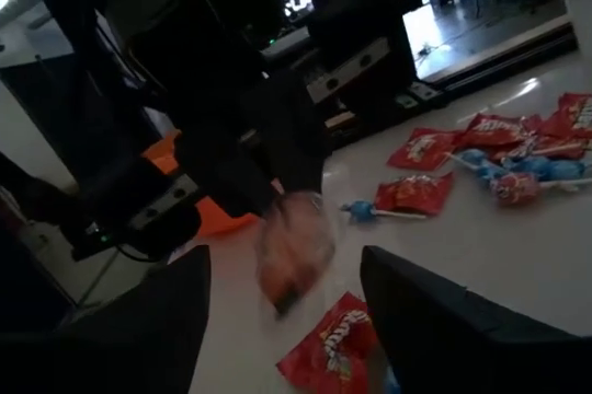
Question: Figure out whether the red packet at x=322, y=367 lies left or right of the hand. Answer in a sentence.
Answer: With the gripper as reference, the red packet at x=322, y=367 sits to the right.

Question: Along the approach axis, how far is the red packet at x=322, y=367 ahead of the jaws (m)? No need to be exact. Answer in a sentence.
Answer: To be level with the red packet at x=322, y=367, the gripper must still advance 0.09 meters.

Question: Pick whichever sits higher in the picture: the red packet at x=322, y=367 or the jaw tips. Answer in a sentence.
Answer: The jaw tips are higher in the picture.

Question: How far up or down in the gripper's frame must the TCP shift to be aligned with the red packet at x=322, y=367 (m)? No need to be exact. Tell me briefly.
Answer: Go 0.13 meters down.

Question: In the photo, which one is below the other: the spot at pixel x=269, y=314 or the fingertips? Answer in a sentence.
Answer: In the photo, the spot at pixel x=269, y=314 is below the fingertips.

